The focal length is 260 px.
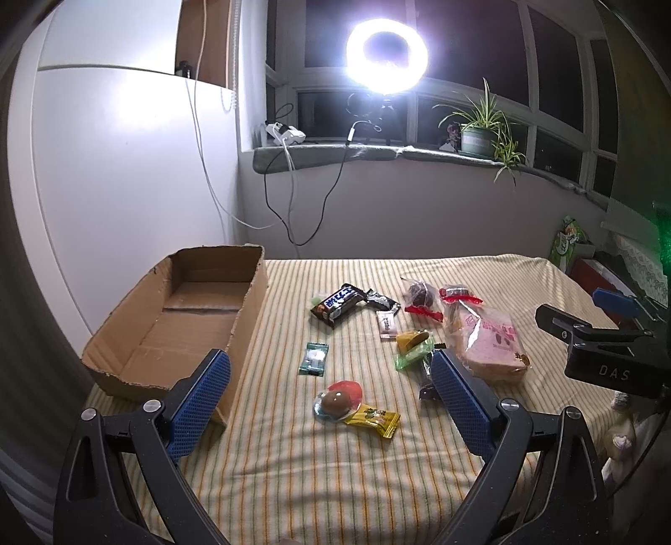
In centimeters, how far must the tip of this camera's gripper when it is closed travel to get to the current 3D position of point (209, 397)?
6.7

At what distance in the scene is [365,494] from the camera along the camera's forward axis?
139mm

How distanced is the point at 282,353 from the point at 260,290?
0.315 ft

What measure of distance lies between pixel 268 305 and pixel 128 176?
0.973ft

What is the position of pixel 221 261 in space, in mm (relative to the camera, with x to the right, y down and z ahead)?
(-172, -24, 382)

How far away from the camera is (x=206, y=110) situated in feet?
1.489

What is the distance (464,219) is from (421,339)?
0.630 metres

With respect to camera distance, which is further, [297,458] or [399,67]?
[399,67]

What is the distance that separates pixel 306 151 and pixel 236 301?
1.663 feet

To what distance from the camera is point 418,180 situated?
69.1cm

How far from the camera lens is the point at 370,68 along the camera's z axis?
617 mm

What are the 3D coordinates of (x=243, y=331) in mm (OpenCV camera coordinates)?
(-90, 57, 252)

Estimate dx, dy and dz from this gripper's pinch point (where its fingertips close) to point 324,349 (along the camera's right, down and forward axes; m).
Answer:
(-0.006, 0.046, 0.149)

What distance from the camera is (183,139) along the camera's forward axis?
39.8cm

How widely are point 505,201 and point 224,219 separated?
0.884 metres

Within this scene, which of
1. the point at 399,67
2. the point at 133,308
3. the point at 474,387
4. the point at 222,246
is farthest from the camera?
the point at 399,67

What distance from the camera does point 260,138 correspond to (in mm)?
831

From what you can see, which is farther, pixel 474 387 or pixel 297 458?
pixel 297 458

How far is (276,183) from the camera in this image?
28.13 inches

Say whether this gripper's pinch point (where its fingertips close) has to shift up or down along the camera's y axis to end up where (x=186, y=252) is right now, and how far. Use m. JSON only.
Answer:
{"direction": "up", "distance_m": 0.074}

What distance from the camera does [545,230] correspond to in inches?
28.60

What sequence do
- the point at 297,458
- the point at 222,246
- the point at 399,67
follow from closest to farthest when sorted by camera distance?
the point at 297,458 < the point at 222,246 < the point at 399,67

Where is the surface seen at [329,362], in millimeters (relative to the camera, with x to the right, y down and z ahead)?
(-1, 92, 264)

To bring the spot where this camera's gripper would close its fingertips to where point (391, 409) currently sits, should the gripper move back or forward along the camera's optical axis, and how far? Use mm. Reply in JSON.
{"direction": "forward", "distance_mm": 78}

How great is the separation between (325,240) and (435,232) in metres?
0.359

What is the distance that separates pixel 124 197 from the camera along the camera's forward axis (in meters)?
0.273
